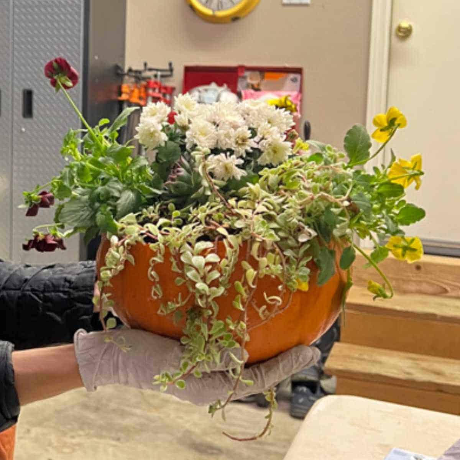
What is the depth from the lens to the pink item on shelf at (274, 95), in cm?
312.7
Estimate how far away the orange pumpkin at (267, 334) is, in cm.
77.9
